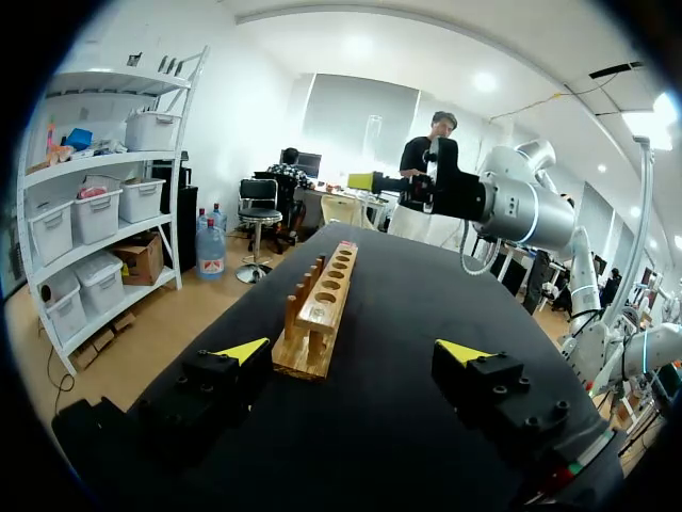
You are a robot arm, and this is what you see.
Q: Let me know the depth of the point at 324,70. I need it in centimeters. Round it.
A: 227 cm or so.
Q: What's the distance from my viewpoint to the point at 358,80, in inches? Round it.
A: About 93 in.
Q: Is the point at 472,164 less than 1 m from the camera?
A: No.
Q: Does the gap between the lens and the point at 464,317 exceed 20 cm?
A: Yes.
